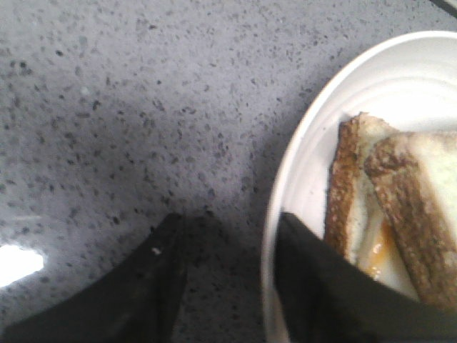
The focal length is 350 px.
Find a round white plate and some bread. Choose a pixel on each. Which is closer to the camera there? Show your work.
Round white plate: pixel (402, 81), depth ≈ 16.4 cm
Bread: pixel (410, 167), depth ≈ 11.2 cm
Compare the depths: 11.2 < 16.4
Closer: bread
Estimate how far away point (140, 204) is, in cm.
12.1
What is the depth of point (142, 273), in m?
0.080
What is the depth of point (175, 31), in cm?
13.4
